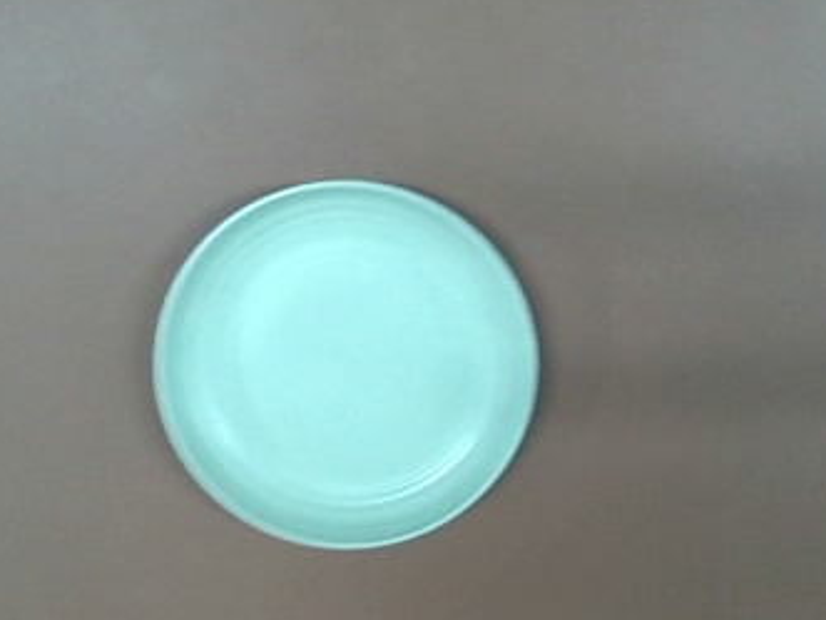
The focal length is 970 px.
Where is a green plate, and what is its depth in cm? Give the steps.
Position in the image: (349, 342)
Edge pixels: (155, 364), (536, 364)
Size in pixels = 536 - 155 = 381 px
Real size ≈ 20.2 cm
Distance = focal length × real size / size in pixels = 970 × 20.2 / 381 = 51.4 cm
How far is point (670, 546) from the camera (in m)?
0.577
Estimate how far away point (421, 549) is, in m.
0.571
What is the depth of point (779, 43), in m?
0.499
